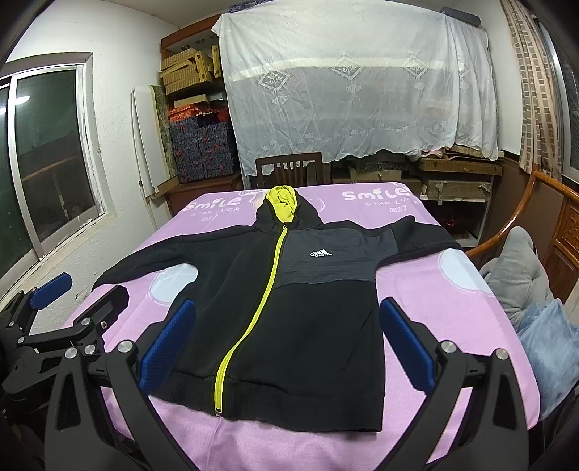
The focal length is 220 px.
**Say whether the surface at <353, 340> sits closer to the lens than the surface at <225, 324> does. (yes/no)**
Yes.

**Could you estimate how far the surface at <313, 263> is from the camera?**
41.9 centimetres.

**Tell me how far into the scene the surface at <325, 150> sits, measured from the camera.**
126.8 centimetres.

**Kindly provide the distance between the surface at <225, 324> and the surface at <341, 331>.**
16.6 centimetres.

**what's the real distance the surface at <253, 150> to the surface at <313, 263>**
110.0 centimetres.

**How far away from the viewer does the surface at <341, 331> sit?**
26.9 centimetres.

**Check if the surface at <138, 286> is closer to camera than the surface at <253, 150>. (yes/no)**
Yes.

